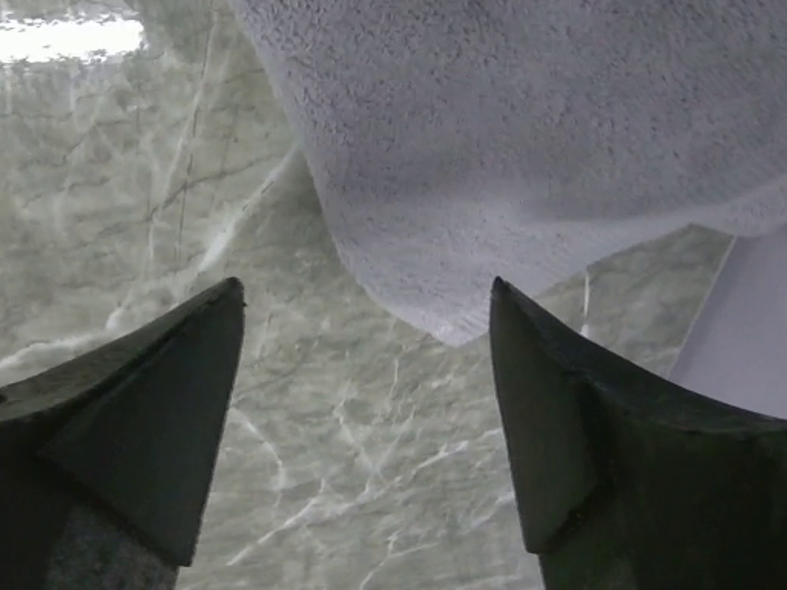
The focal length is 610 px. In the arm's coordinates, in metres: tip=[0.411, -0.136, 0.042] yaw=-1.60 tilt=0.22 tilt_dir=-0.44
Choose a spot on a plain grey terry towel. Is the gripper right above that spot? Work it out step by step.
Plain grey terry towel: at (542, 62)
Where the gripper would land: (359, 241)
Offset right in the image ≈ 0.037 m
Offset up in the image ≈ 0.057 m
Image right, in the arm's axes = (cos(yaw), sin(yaw)) = (cos(-1.60), sin(-1.60)) = (-0.029, -1.000)
Image up, in the arm's axes = (-sin(yaw), cos(yaw)) = (1.000, -0.029)
Move = offset right * image right + offset up * image up = 0.037 * (-0.029, -1.000) + 0.057 * (1.000, -0.029) = (0.056, -0.039) m
Goal = tip + move = (0.411, -0.136) + (0.056, -0.039) = (0.467, -0.175) m
Distance to move = sqrt(0.056^2 + (-0.039)^2) = 0.068 m
Lined up (within 0.02 m)? 0.068 >= 0.02, so no
